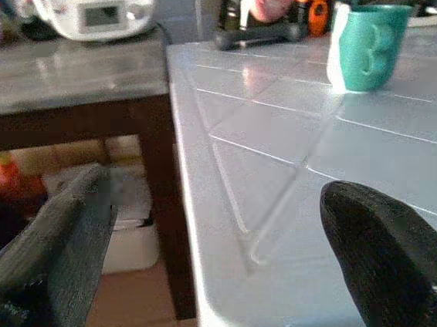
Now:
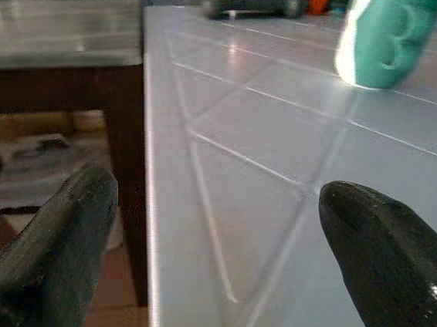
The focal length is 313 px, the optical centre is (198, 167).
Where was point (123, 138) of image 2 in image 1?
[156, 157]
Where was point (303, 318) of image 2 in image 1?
[293, 239]
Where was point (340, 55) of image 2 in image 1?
[330, 68]
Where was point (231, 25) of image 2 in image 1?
[241, 53]
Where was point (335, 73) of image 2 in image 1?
[328, 83]
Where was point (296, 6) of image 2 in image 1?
[297, 32]
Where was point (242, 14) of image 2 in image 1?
[251, 43]
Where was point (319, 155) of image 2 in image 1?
[311, 144]
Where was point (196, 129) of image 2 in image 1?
[215, 135]
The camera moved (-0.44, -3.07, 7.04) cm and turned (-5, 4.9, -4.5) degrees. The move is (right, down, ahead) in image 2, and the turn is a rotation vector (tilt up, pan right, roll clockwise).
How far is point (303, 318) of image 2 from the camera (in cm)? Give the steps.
Same point in image 1: (293, 239)
Lens distortion: small
Corrected for the turn = (293, 239) rotated by (5, -4.9, 4.5) degrees = (259, 215)
Shift in y = 215 - 318 = -103 px
Pixels from centre = 215 - 167 = 48 px
Depth = (focal length * move down - pixels from centre * move ahead) / shift = (313 * (-3.07) - 48 * 7.04) / (-103) = (-960.91 - 337.92) / (-103) = -1298.83 / (-103) = 12.6 cm
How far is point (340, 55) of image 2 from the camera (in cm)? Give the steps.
Same point in image 1: (330, 68)
Lens distortion: small
Corrected for the turn = (330, 68) rotated by (5, -4.9, 4.5) degrees = (311, 51)
Shift in x = 311 - 340 = -29 px
Pixels from centre = 311 - 198 = 113 px
Depth = (focal length * move right - pixels from centre * move ahead) / shift = (313 * (-0.44) - 113 * 7.04) / (-29) = (-137.72 - 795.52) / (-29) = -933.24 / (-29) = 32.2 cm
